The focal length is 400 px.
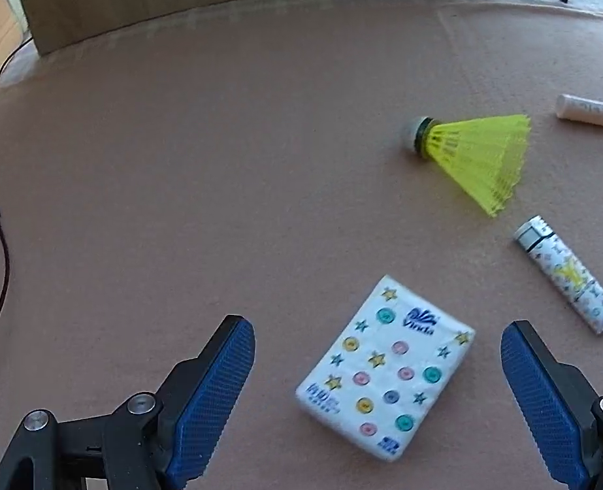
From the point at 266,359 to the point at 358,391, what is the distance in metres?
0.059

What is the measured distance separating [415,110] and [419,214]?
8.9 cm

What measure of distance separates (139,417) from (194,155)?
0.749 ft

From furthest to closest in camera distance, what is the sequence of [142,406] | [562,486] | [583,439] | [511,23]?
[511,23] → [562,486] → [142,406] → [583,439]

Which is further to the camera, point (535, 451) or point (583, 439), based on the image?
point (535, 451)

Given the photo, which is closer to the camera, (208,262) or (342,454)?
(342,454)

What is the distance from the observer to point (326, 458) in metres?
0.180

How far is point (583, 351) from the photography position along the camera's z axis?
0.180 meters

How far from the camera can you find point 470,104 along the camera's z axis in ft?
0.886

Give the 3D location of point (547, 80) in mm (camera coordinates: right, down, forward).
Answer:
(207, -142, 276)

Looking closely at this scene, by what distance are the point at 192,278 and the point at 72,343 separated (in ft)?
0.313

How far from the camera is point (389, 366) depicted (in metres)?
0.170

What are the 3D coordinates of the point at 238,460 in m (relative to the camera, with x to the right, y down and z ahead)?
(-0.036, 0.110, 0.185)

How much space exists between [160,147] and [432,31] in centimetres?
25.9

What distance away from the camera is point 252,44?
13.12 inches

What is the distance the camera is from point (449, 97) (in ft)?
0.904

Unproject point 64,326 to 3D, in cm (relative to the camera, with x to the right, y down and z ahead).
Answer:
(-15.9, 5.5, 23.0)

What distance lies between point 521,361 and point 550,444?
26 millimetres

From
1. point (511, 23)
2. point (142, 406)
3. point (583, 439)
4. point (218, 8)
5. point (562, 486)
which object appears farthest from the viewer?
point (218, 8)

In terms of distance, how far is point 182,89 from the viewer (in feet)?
1.035

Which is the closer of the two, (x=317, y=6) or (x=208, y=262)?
(x=208, y=262)

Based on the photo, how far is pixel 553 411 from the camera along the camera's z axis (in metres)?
0.070

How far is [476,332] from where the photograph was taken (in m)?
0.197
